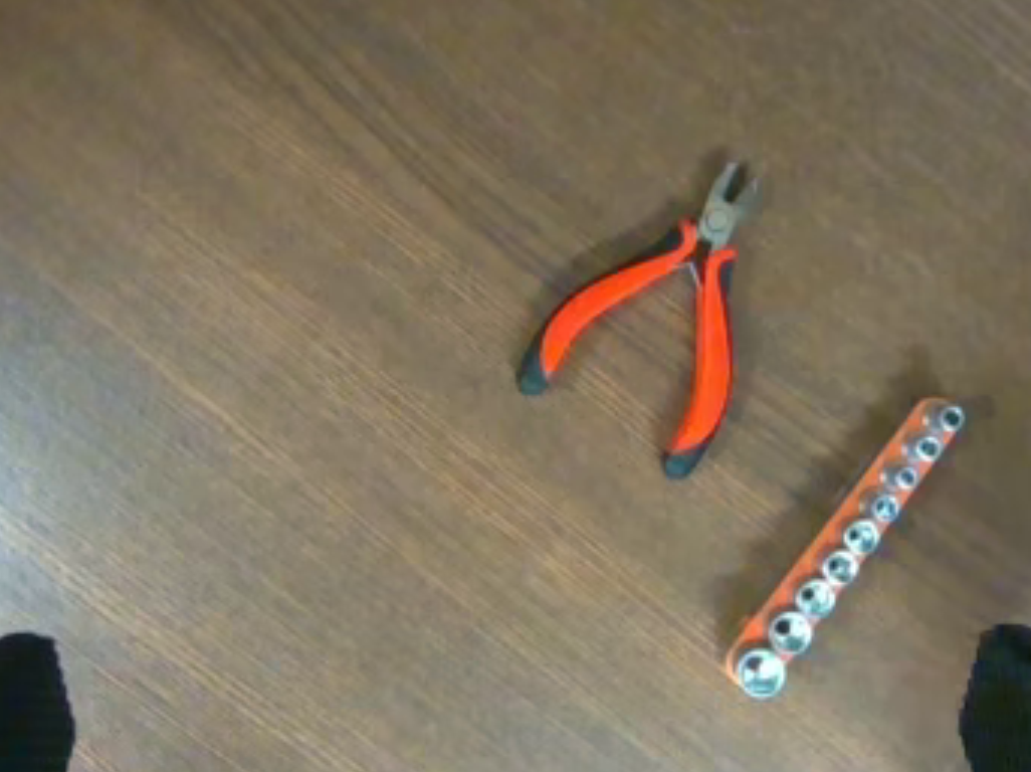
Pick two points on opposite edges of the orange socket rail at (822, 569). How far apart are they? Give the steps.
Actual span: about 12.0 cm
Endpoints: (741, 686), (942, 399)
Apparent span = sqrt((942 - 741)^2 + (686 - 399)^2) = 350 px
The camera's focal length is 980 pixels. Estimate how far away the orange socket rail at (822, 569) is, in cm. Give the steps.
Distance = focal length * actual span / apparent span = 980 * 12.0 / 350 = 33.6 cm
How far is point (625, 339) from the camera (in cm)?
34.8
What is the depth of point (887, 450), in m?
0.341
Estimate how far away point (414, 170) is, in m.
0.351
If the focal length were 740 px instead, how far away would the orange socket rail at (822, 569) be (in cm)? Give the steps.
Distance = focal length * actual span / apparent span = 740 * 12.0 / 350 = 25.4 cm
